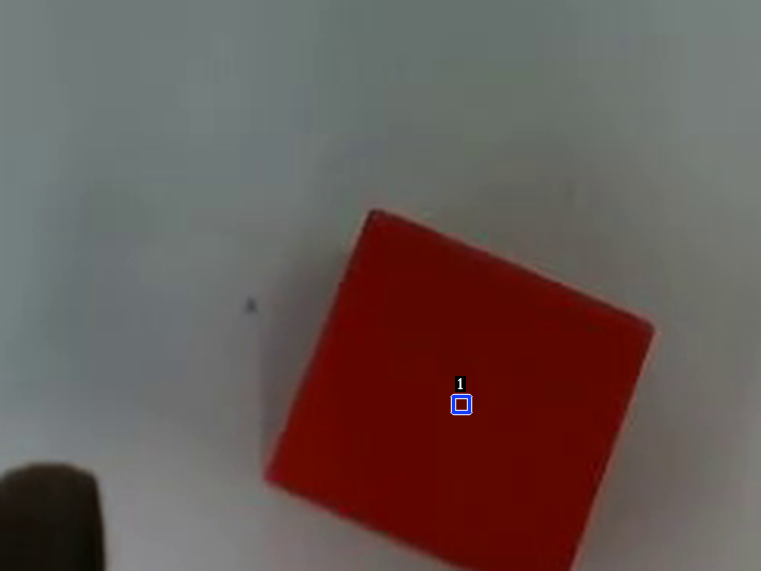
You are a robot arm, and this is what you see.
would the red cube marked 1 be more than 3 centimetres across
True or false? True
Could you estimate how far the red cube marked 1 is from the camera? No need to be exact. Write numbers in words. Twenty-nine centimetres
